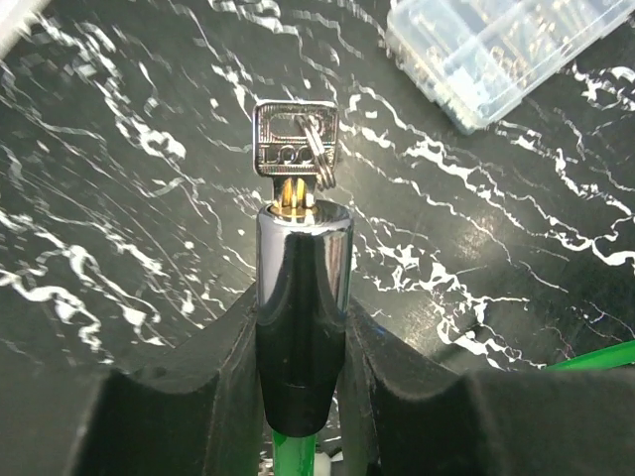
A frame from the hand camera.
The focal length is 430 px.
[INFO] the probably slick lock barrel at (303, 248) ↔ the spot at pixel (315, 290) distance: 1.0 cm
